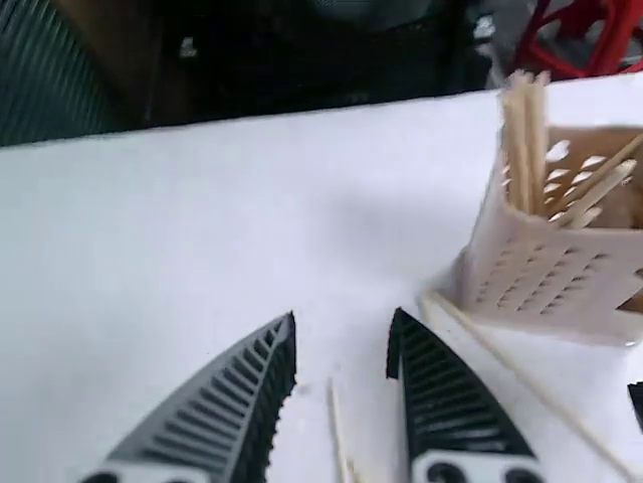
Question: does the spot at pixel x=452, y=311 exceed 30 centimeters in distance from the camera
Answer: yes

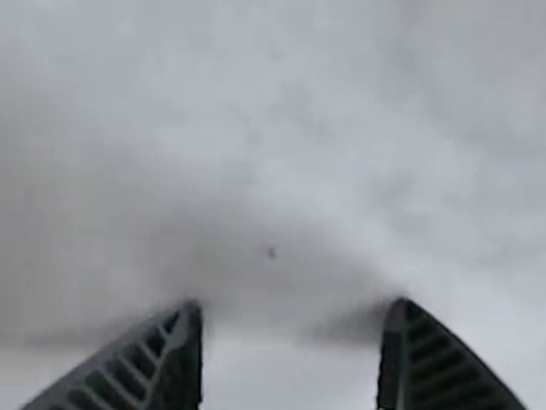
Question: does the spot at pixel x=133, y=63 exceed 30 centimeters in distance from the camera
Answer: no

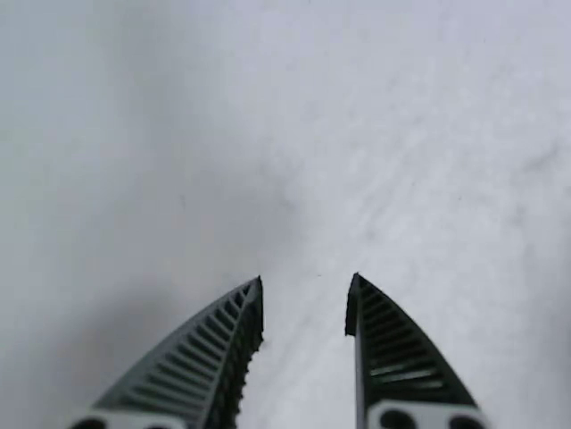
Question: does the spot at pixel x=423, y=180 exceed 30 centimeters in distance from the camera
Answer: no

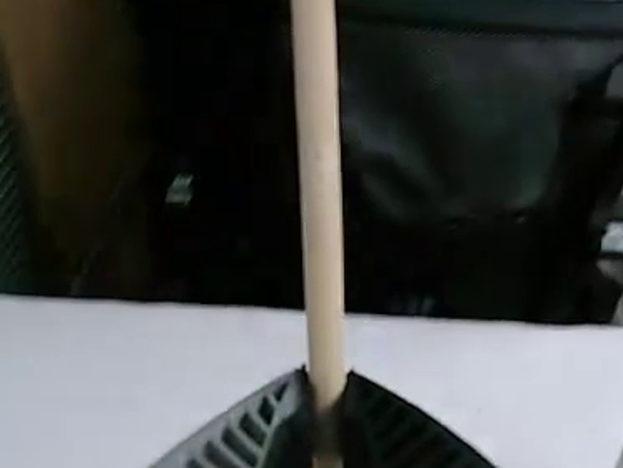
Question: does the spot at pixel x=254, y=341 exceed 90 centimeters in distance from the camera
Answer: no

